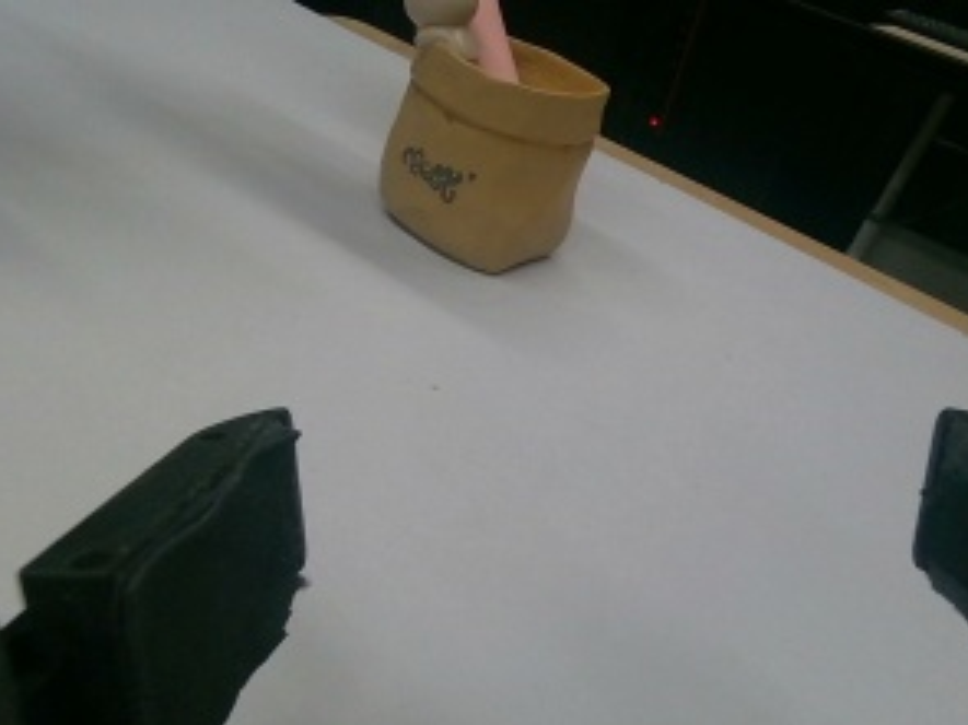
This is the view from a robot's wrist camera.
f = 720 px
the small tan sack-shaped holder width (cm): 7.7
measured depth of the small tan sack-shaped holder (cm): 26.8
